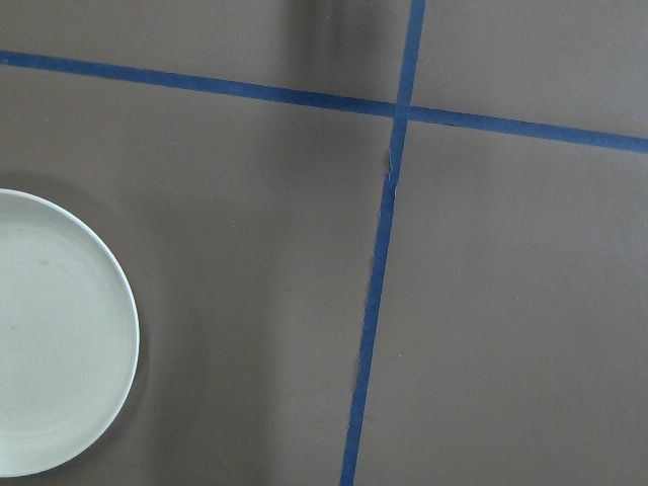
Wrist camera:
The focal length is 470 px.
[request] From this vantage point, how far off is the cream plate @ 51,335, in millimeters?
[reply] Its depth is about 347 millimeters.
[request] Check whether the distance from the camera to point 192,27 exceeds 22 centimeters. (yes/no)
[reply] Yes
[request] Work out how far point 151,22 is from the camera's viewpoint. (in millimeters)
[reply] 335 millimeters from the camera.
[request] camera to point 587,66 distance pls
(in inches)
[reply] Estimated at 13.1 inches.
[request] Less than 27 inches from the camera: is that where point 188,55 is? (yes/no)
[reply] Yes
